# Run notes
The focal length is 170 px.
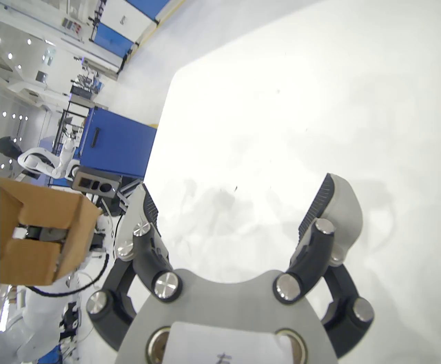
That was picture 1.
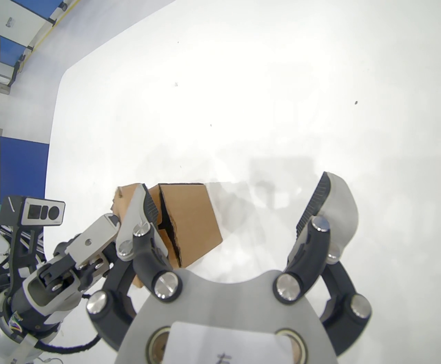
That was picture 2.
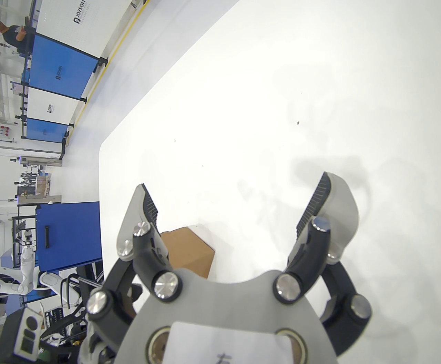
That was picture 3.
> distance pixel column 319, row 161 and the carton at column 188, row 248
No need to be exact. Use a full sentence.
The 3D distance between pixel column 319, row 161 and the carton at column 188, row 248 comes to 22 cm.
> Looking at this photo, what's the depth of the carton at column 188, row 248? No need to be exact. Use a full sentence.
The scene depth at the carton at column 188, row 248 is 26 cm.
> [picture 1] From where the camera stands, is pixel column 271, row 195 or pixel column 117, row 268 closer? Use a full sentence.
Depth-wise, of pixel column 271, row 195 and pixel column 117, row 268, the nearer is pixel column 117, row 268.
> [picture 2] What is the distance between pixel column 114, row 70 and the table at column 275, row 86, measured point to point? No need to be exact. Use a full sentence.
Measured in 3D, the distance from pixel column 114, row 70 to the table at column 275, row 86 is 37 cm.
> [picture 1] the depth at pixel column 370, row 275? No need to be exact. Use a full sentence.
The estimated depth of pixel column 370, row 275 from the camera is 18 cm.
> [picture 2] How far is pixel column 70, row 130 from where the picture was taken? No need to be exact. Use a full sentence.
Pixel column 70, row 130 has a depth from the camera of 42 cm.
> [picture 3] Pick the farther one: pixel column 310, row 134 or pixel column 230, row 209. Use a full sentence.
Of pixel column 310, row 134 and pixel column 230, row 209, the one with the larger depth is pixel column 230, row 209.
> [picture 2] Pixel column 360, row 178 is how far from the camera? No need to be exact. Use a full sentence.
Looking through the camera, pixel column 360, row 178 is about 16 cm away.
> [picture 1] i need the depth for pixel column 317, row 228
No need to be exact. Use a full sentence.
The camera sees pixel column 317, row 228 at a depth of 7 cm.
